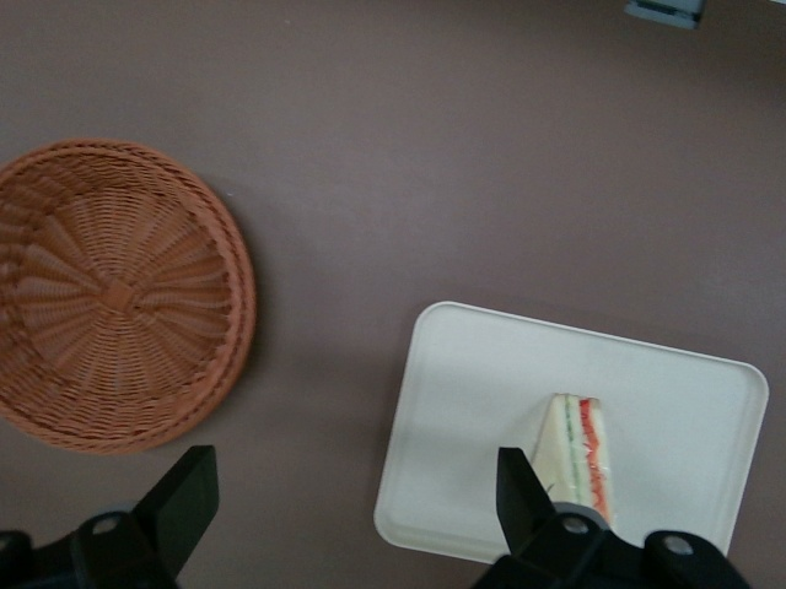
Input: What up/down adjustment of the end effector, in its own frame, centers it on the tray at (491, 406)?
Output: 11.4 cm down
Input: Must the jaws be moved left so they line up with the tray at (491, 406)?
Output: No
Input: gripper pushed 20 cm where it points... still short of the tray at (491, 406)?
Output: Yes
